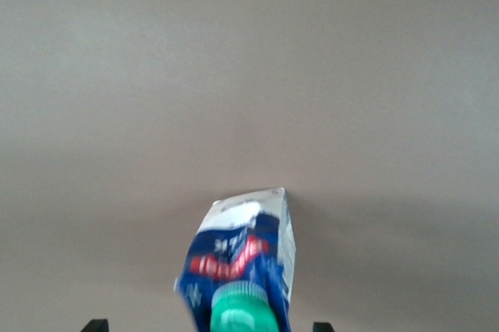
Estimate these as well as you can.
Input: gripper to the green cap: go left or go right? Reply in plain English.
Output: For alignment with the green cap, the direction of travel is right.
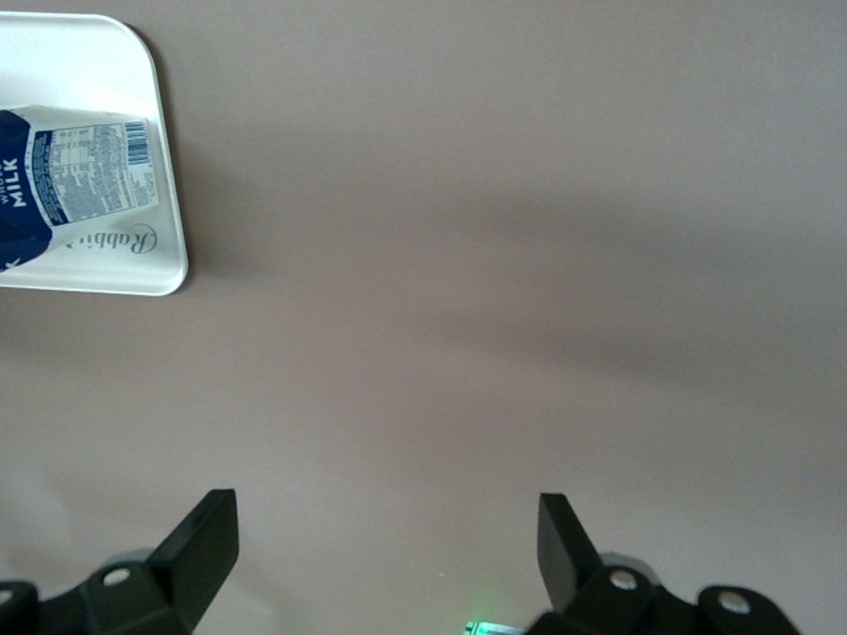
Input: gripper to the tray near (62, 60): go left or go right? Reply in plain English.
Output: For alignment with the tray, the direction of travel is left.
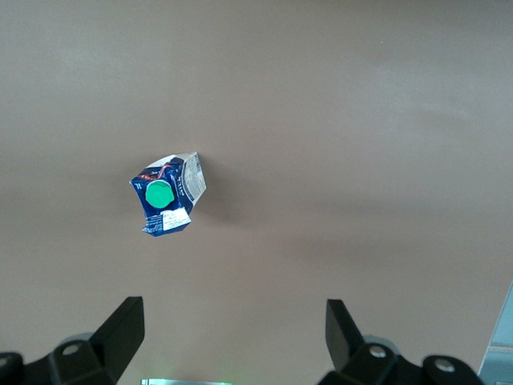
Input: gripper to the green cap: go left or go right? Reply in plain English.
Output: For alignment with the green cap, the direction of travel is left.
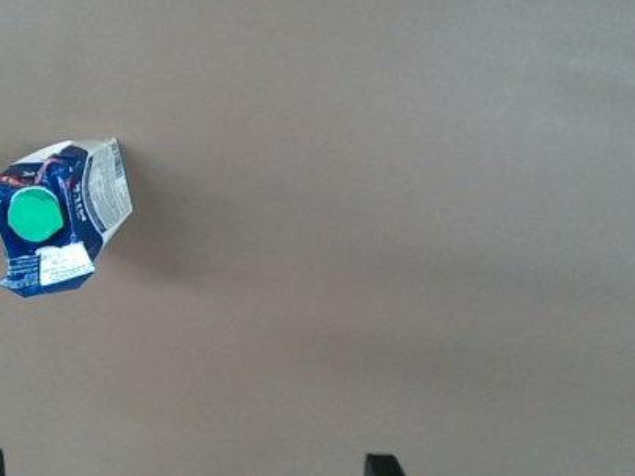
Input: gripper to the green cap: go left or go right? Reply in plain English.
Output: For alignment with the green cap, the direction of travel is left.
